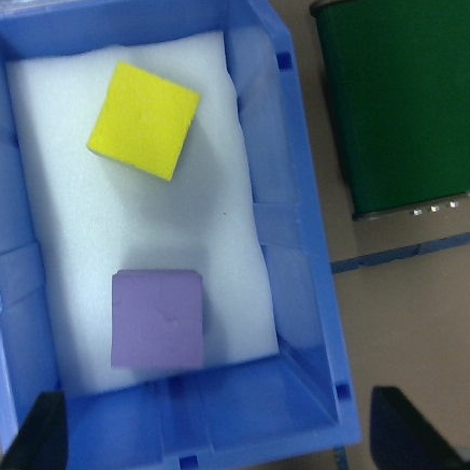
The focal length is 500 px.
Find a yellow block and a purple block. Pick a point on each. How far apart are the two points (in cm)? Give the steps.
Yellow block: at (144, 120), depth: about 33.4 cm
Purple block: at (158, 318), depth: about 33.2 cm
Gap in the image plane: about 13.3 cm
Depth gap = 33.4 - 33.2 = 0.2 cm
Total distance = sqrt(gap in the image plane^2 + depth gap^2) = sqrt(13.3^2 + 0.2^2) = 13.3 cm
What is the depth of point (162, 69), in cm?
38.6
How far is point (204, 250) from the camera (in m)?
0.39
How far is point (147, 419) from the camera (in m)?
0.34
